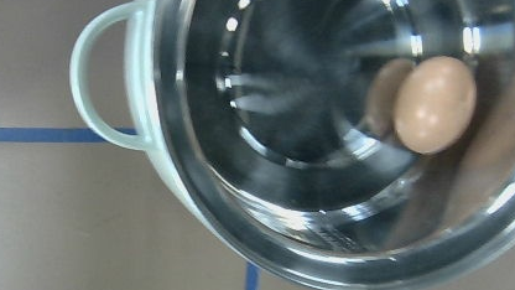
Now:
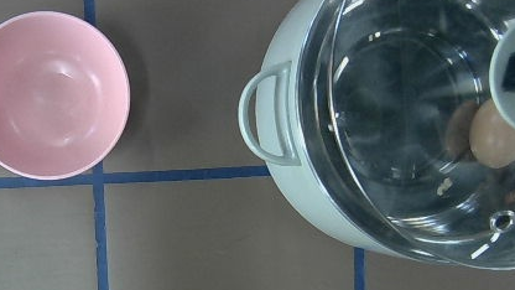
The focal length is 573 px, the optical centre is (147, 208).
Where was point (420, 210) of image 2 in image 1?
[325, 200]
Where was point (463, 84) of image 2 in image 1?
[401, 42]
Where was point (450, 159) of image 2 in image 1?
[373, 136]
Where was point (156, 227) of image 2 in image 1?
[0, 200]
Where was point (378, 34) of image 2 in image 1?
out of view
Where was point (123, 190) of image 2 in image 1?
out of view
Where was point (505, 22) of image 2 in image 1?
out of view
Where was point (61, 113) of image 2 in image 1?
out of view
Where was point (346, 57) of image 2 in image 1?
out of view
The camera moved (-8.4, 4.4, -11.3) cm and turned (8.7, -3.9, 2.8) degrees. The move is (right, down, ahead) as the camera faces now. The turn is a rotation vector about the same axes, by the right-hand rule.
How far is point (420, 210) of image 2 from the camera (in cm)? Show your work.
Match in image 1: (325, 200)
Lens distortion: small
Corrected for the turn = (325, 200) rotated by (-8.7, 3.9, -2.8) degrees = (372, 278)
Parallax in y = 278 − 210 = 68 px
Pixels from centre = 278 − 208 = 70 px
Depth = (focal length × move down − pixels from centre × move ahead) / parallax = (573 × 4.4 − 70 × (-11.3)) / 68 = (2521.2 − (-791)) / 68 = 3312.2 / 68 = 48.7 cm
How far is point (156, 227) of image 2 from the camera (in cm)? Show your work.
Match in image 1: (0, 200)
Lens distortion: small
Corrected for the turn = (0, 200) rotated by (-8.7, 3.9, -2.8) degrees = (42, 293)
Parallax in x = 42 − 156 = -114 px
Pixels from centre = 42 − 147 = -105 px
Depth = (focal length × move right − pixels from centre × move ahead) / parallax = (573 × (-8.4) − (-105) × (-11.3)) / (-114) = (-4813.2 − 1186.5) / (-114) = -5999.7 / (-114) = 52.6 cm
